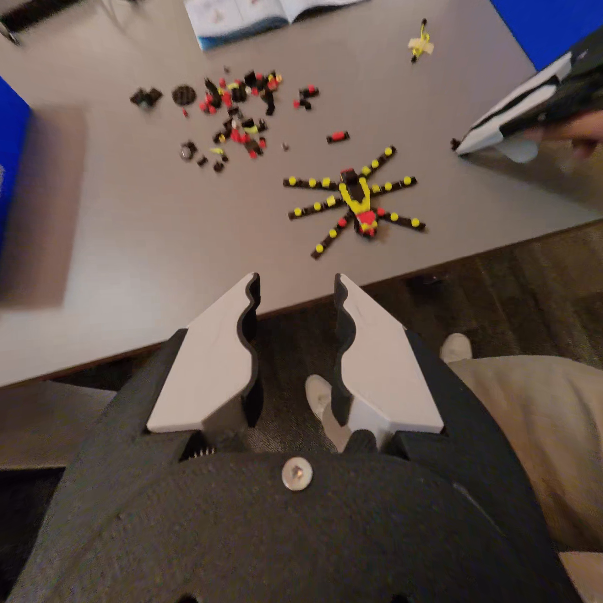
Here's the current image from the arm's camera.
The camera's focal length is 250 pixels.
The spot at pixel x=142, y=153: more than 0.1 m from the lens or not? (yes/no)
Yes.
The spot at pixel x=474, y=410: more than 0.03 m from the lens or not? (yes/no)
Yes.
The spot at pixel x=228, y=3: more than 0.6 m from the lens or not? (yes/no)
No.
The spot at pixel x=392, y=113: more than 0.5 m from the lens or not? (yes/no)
No.
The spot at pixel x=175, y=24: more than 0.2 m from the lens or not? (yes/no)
Yes.
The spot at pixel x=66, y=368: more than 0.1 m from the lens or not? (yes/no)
Yes.
